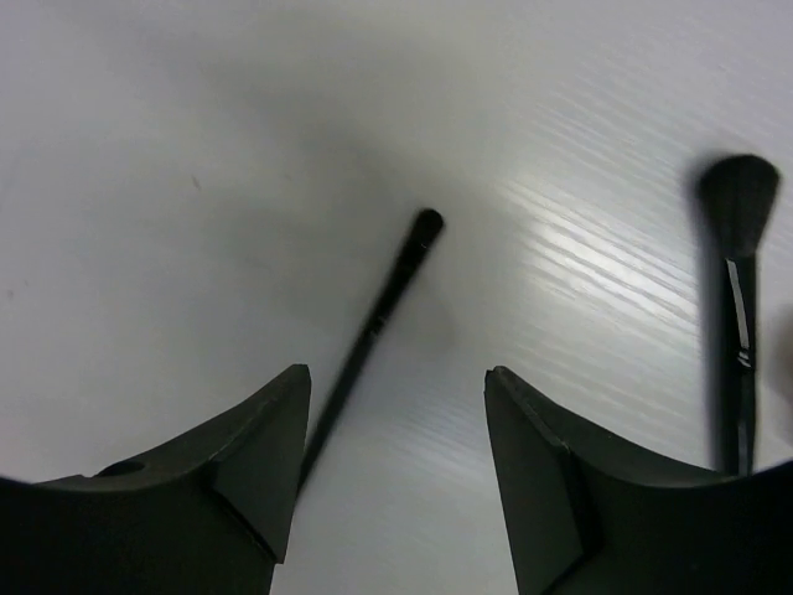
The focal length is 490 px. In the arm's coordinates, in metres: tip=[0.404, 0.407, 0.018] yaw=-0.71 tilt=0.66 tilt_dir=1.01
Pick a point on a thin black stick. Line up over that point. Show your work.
Thin black stick: pixel (428, 223)
Spot straight below the gripper: (406, 344)
Error right in the image ≈ 0.008 m
Error up in the image ≈ 0.045 m
Image right, in the arm's axes = (cos(yaw), sin(yaw)) = (cos(-0.71), sin(-0.71)) = (0.758, -0.652)
Image up, in the arm's axes = (-sin(yaw), cos(yaw)) = (0.652, 0.758)
Move = error right × image right + error up × image up = 0.008 × (0.758, -0.652) + 0.045 × (0.652, 0.758) = (0.035, 0.029) m
New position = tip + move = (0.404, 0.407) + (0.035, 0.029) = (0.439, 0.436) m
Distance to move = √(0.035² + 0.029²) = 0.045 m
Already lined up (within 0.02 m)? 0.045 ≥ 0.02, so no
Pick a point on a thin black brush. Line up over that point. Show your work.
Thin black brush: pixel (739, 186)
Spot straight below the gripper: (406, 344)
Error right in the image ≈ 0.105 m
Error up in the image ≈ 0.057 m
Image right, in the arm's axes = (cos(yaw), sin(yaw)) = (cos(-0.71), sin(-0.71)) = (0.758, -0.652)
Image up, in the arm's axes = (-sin(yaw), cos(yaw)) = (0.652, 0.758)
Move = error right × image right + error up × image up = 0.105 × (0.758, -0.652) + 0.057 × (0.652, 0.758) = (0.117, -0.025) m
New position = tip + move = (0.404, 0.407) + (0.117, -0.025) = (0.521, 0.382) m
Distance to move = √(0.117² + (-0.025)²) = 0.120 m
Already lined up (within 0.02 m)? 0.120 ≥ 0.02, so no
